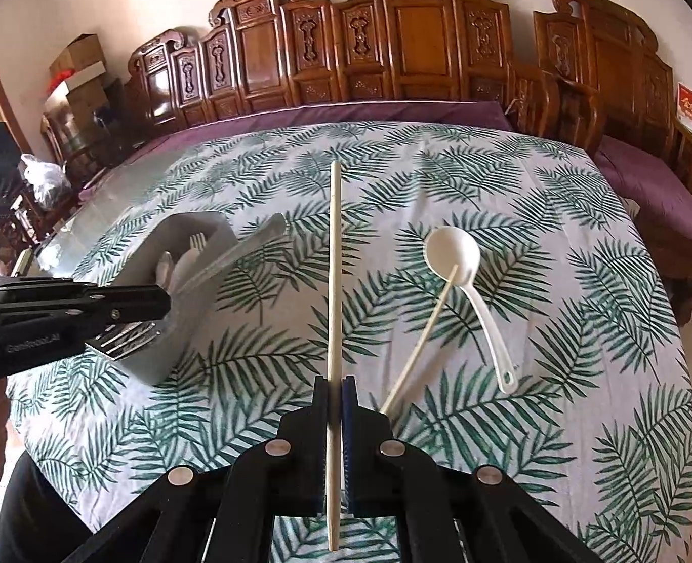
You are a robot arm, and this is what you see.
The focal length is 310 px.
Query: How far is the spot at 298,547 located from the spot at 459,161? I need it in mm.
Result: 525 mm
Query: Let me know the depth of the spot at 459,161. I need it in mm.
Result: 454 mm
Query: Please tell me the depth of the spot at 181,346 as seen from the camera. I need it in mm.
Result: 277 mm
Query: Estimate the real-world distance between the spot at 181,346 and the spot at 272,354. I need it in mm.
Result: 99 mm
